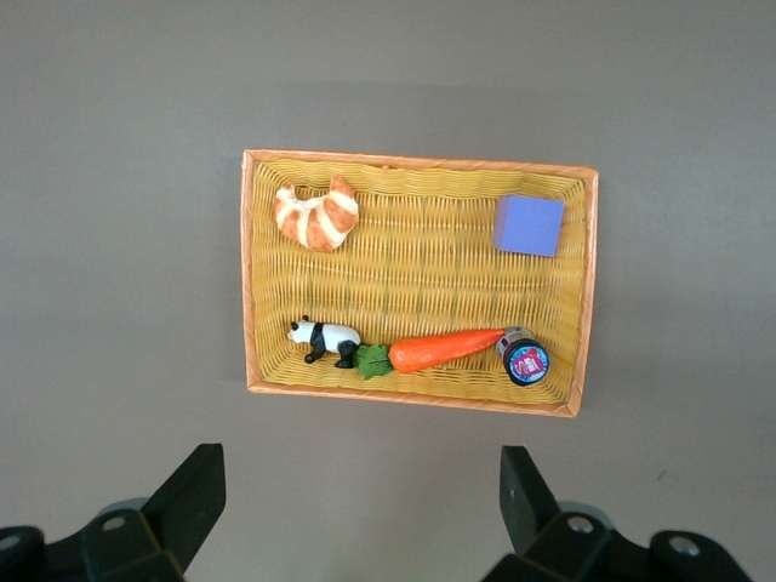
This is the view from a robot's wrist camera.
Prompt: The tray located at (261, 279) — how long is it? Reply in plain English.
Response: The estimated length of the tray located at (261, 279) is 398 mm.

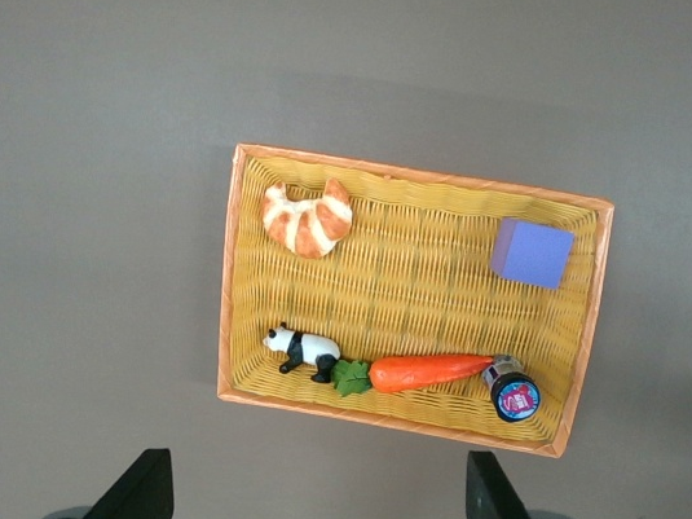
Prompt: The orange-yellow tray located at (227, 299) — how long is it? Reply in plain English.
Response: The estimated length of the orange-yellow tray located at (227, 299) is 401 mm.

